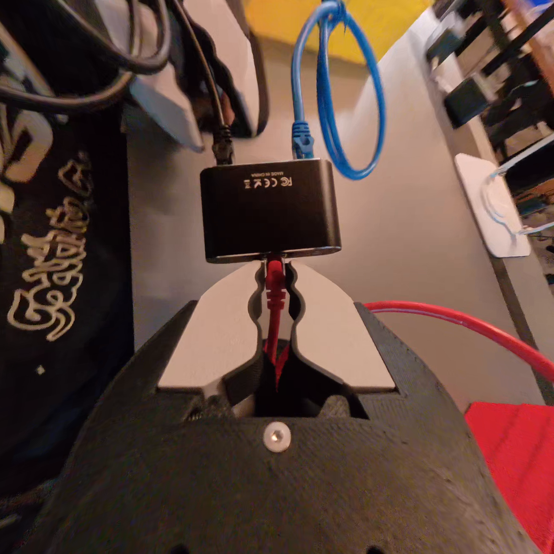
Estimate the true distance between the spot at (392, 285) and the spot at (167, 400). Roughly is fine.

0.31 m

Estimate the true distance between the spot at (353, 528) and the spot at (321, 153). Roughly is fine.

0.36 m

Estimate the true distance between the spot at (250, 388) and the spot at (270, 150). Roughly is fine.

0.29 m

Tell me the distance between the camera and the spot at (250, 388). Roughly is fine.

0.07 m

